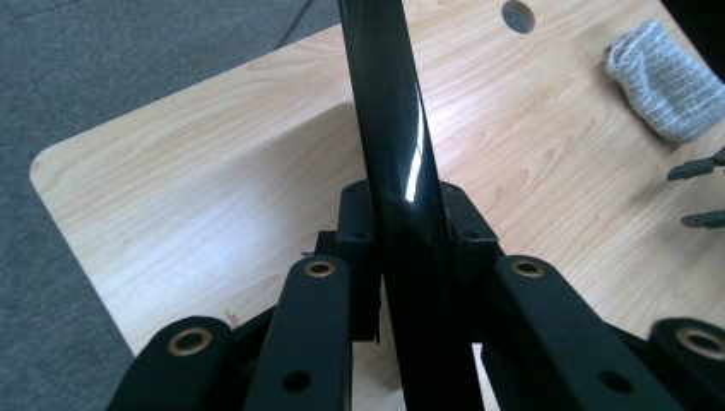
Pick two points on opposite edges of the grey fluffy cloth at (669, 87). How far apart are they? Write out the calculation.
True size ≈ 15.3 cm
Edges: (620, 38), (709, 127)
Size in pixels = √((709 − 620)² + (127 − 38)²) = 126 px
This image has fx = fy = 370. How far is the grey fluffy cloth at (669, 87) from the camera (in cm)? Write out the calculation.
Depth = focal length × true size ÷ size in pixels = 370 × 15.3 ÷ 126 = 44.9 cm
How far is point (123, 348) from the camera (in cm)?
85.4
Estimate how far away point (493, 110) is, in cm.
43.0
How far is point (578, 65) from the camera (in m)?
0.479
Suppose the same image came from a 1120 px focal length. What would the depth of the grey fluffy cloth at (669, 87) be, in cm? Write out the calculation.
Depth = focal length × true size ÷ size in pixels = 1120 × 15.3 ÷ 126 = 136.0 cm
